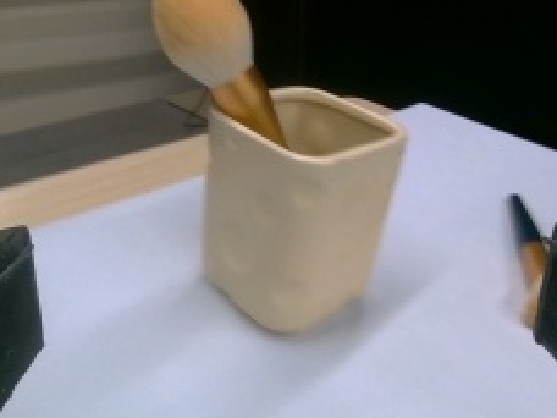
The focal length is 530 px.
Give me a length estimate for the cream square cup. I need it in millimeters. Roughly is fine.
about 135 mm

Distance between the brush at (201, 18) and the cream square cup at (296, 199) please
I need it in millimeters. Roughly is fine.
about 90 mm

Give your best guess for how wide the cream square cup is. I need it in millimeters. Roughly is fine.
about 96 mm

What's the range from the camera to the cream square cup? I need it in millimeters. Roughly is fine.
about 239 mm

